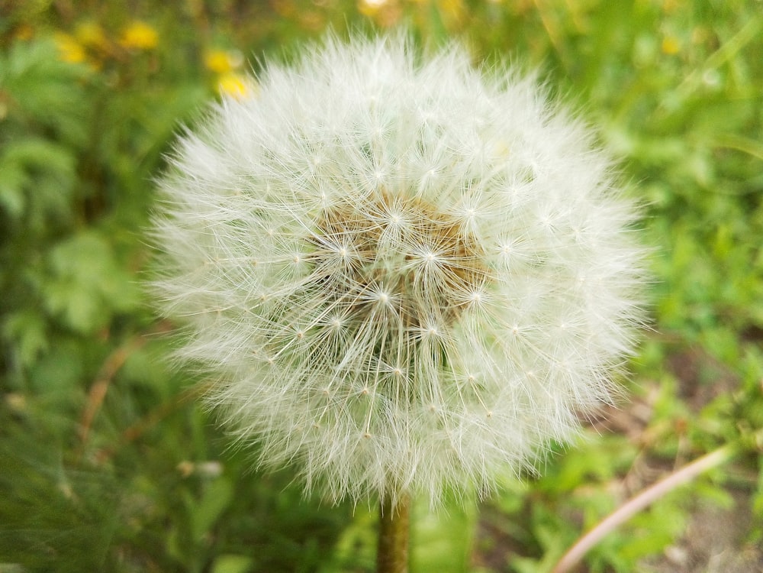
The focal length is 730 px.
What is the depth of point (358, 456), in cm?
7.0
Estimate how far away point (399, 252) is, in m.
0.07
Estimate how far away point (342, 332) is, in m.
0.07
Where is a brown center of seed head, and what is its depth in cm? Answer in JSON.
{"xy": [398, 261], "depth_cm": 6.9}
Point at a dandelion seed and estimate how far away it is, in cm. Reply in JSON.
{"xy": [397, 270], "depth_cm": 6.9}
